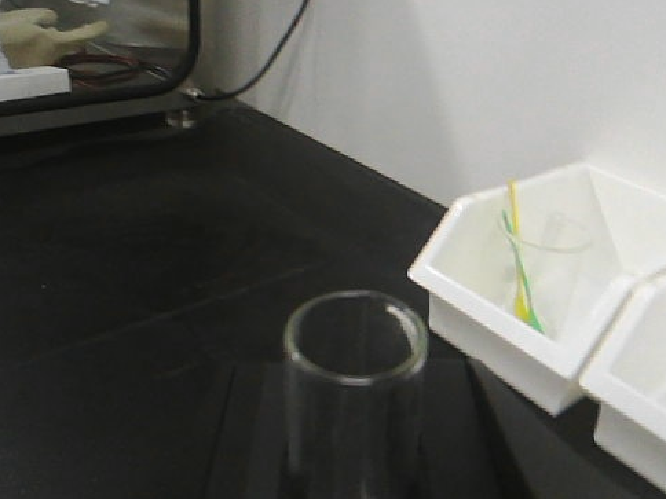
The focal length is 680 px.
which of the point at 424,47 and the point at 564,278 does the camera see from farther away point at 424,47
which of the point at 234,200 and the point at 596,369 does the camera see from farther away point at 234,200
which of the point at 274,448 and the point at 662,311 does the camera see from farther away point at 662,311
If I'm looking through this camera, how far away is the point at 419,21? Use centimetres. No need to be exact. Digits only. 81
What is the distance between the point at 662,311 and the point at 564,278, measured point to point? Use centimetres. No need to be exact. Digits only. 10
